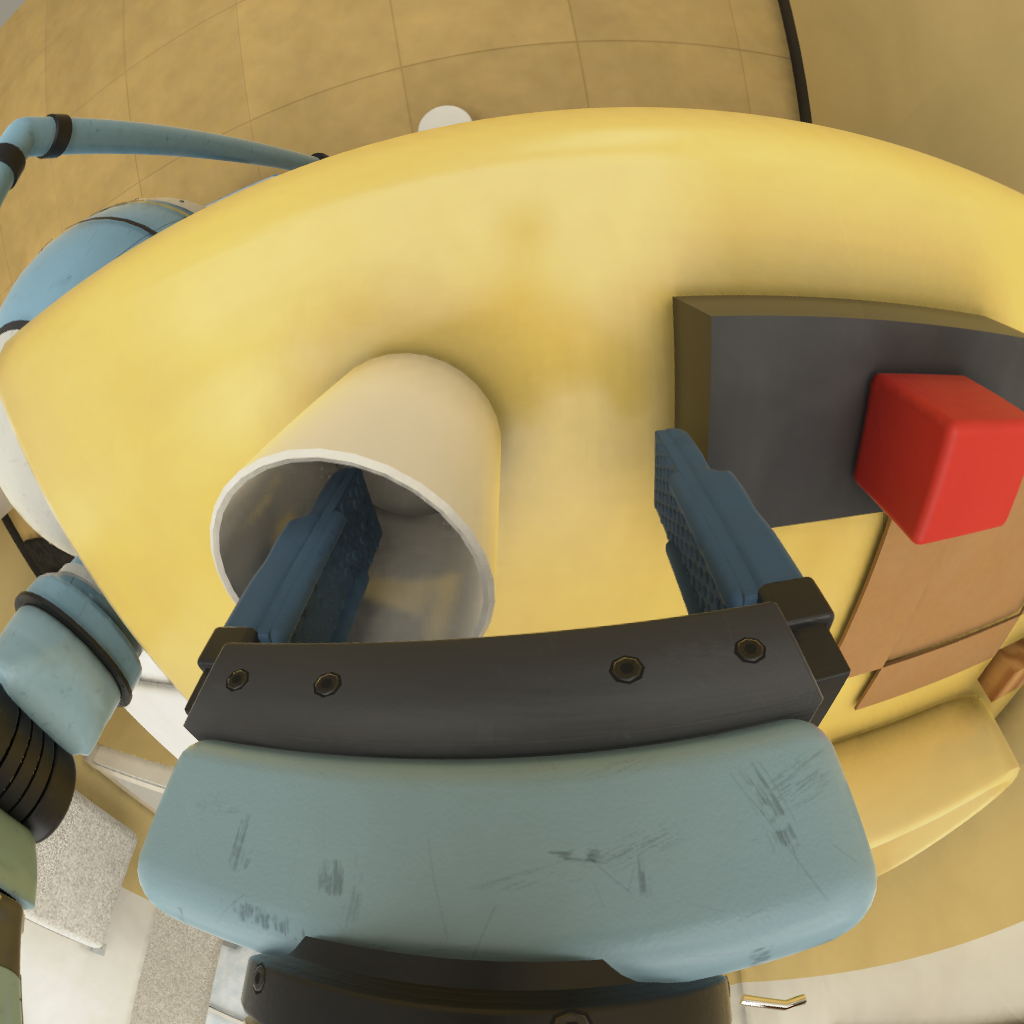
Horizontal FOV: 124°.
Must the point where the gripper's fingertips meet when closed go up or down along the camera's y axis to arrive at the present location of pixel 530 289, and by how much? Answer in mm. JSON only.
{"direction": "up", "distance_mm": 70}

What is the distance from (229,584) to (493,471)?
0.087m

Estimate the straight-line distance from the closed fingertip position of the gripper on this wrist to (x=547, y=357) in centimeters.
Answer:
5.3

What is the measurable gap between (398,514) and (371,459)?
0.369 feet

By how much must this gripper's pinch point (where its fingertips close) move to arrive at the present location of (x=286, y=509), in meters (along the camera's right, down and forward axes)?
(-0.078, 0.008, 0.000)

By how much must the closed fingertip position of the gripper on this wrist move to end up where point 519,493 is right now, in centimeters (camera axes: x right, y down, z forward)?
(0.4, 0.1, 4.9)

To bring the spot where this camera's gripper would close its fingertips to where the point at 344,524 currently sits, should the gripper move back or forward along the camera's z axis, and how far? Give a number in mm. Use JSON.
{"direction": "back", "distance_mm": 26}

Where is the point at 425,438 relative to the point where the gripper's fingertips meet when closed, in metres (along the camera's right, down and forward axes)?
(-0.021, -0.009, -0.038)

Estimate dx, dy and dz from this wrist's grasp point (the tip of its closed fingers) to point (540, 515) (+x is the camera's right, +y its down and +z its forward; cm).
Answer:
(1.3, 1.1, 5.6)

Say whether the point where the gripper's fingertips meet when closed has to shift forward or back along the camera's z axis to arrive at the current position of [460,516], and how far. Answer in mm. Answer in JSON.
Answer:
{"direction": "back", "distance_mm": 49}

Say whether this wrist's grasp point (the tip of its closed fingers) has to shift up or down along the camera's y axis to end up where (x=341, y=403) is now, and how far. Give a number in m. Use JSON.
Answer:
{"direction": "up", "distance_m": 0.020}

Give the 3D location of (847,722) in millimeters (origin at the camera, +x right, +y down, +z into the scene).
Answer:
(310, 195, 330)

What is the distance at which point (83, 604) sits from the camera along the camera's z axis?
343mm

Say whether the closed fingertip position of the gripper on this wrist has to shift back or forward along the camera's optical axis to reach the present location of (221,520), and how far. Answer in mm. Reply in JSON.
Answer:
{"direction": "back", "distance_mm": 48}

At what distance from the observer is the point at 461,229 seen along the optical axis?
0.143m

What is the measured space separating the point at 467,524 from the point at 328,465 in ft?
0.355

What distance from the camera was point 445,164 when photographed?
0.431ft

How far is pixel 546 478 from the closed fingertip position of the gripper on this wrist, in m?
0.048

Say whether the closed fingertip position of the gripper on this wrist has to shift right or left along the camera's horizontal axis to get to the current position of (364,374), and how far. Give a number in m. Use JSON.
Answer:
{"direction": "left", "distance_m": 0.047}

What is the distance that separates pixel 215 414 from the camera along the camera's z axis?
0.598 ft
